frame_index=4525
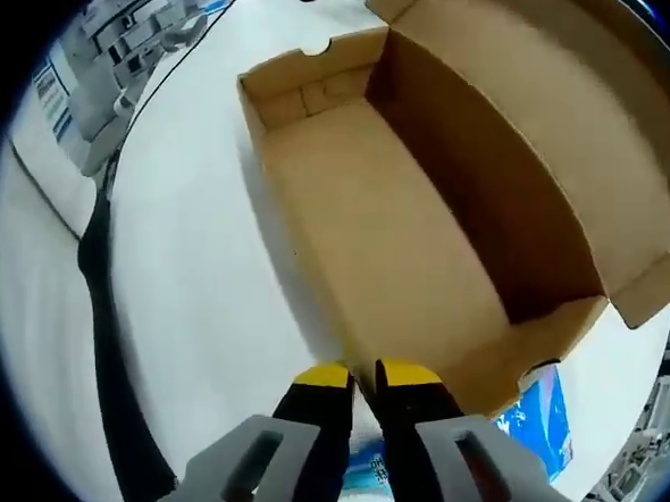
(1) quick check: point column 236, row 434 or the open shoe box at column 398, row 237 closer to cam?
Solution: point column 236, row 434
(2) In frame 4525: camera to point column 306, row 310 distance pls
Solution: about 179 millimeters
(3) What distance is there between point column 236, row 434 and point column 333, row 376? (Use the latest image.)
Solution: about 49 millimeters
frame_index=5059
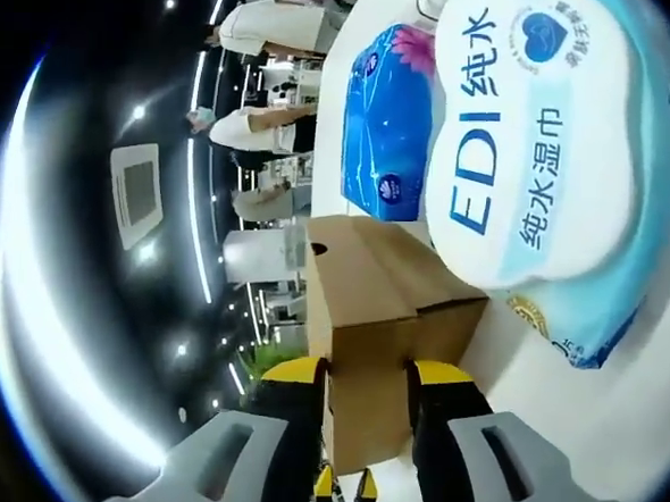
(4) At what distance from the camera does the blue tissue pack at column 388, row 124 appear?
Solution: about 125 millimeters
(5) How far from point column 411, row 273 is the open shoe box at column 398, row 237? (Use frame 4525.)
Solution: about 30 millimeters
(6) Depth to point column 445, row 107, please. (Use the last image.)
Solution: about 118 millimeters
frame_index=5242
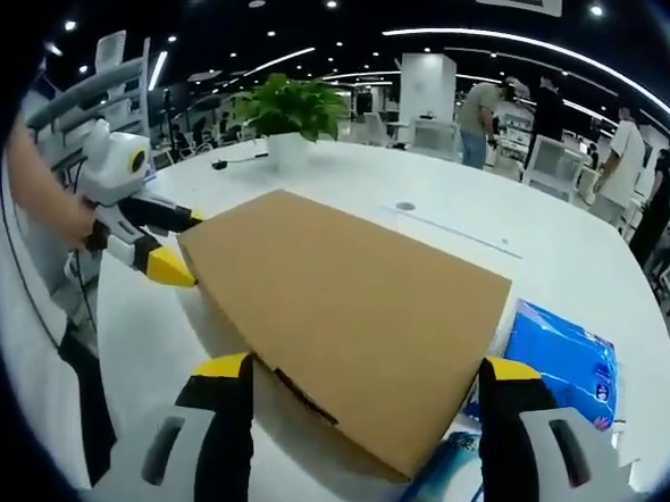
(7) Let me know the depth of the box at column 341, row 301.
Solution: about 131 millimeters
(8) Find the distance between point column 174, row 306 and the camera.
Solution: about 260 millimeters
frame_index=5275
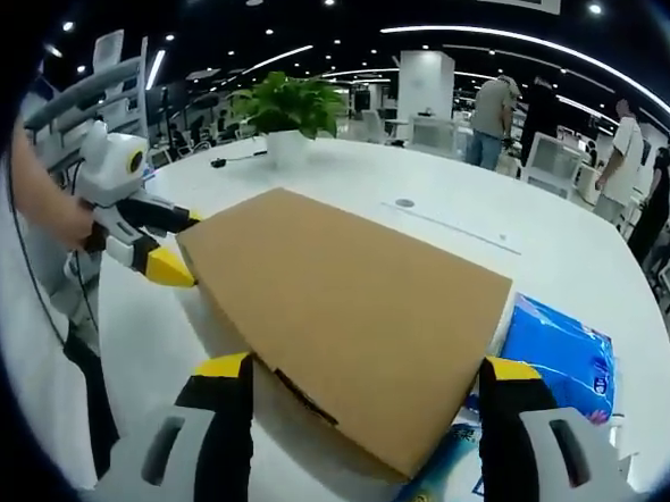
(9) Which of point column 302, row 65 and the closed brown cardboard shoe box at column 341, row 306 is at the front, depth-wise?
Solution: the closed brown cardboard shoe box at column 341, row 306
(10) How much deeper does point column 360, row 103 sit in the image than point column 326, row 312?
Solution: about 5206 millimeters
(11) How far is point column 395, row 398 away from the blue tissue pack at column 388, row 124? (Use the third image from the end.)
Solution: about 166 millimeters
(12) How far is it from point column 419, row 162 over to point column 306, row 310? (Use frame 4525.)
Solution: about 166 millimeters
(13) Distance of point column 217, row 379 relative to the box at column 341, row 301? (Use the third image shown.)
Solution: about 78 millimeters
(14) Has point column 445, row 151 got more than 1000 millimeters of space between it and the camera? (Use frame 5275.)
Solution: yep
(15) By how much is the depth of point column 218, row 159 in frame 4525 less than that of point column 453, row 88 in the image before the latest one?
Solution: 4039 millimeters
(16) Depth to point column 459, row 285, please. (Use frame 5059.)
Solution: about 121 millimeters
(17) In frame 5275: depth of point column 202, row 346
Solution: about 212 millimeters
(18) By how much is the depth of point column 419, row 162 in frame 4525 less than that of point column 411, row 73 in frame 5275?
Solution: 3961 millimeters
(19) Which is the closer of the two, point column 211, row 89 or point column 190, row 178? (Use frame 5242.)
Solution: point column 190, row 178
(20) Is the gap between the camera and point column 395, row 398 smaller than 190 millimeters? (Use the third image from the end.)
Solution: yep
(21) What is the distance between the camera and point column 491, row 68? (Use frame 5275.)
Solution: about 3490 millimeters
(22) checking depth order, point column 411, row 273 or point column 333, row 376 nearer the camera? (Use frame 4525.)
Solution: point column 333, row 376
